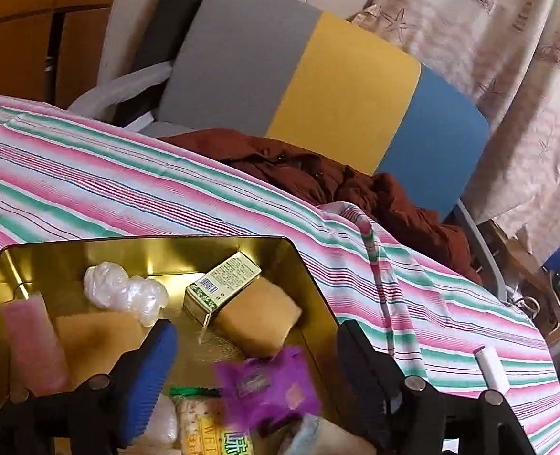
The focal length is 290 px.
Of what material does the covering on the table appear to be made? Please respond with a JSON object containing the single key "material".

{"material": "fabric"}

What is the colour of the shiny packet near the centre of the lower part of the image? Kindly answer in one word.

Purple

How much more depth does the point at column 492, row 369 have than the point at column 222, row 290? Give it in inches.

about 4.3 inches

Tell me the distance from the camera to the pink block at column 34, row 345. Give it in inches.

about 4.9 inches

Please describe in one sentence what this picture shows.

A gripper is positioned above an open container of assorted small items, which rests on a striped cloth with a chair behind it.

